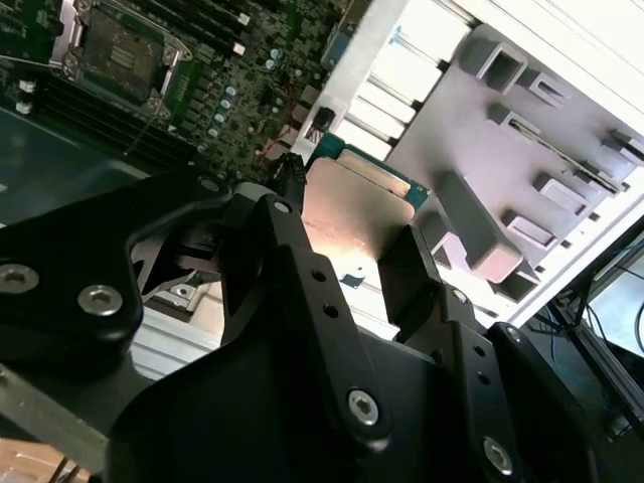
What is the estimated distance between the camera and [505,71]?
0.318 metres

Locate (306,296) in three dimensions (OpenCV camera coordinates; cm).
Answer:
(-0.3, 1.2, 8.0)

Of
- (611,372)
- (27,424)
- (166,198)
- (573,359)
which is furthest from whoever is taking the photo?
(573,359)

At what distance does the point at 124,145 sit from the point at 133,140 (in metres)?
0.011

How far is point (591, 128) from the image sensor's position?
36.8 centimetres

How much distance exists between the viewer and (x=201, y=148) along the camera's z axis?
0.367 m

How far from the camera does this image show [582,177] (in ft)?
1.247

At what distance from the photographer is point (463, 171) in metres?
0.393

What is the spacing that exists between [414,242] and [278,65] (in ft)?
0.810

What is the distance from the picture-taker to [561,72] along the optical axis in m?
0.346

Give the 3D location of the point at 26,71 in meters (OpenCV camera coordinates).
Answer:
(-0.253, -0.143, 0.339)

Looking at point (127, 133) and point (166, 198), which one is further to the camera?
point (127, 133)

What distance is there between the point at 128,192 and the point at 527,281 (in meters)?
0.431

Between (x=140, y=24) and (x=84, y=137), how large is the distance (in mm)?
118

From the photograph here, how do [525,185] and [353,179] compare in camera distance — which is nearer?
[353,179]

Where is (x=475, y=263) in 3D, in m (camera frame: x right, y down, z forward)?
(0.111, 0.018, 0.285)

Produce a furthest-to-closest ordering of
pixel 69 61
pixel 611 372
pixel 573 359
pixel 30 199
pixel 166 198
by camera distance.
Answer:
pixel 573 359
pixel 611 372
pixel 69 61
pixel 30 199
pixel 166 198

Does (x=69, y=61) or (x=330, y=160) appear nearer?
(x=330, y=160)

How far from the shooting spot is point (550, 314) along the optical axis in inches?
48.95

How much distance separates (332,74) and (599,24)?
0.280 meters

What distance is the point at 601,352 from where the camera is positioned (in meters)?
1.203

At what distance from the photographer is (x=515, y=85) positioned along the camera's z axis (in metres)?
0.349

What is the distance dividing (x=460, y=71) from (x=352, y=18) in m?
0.166
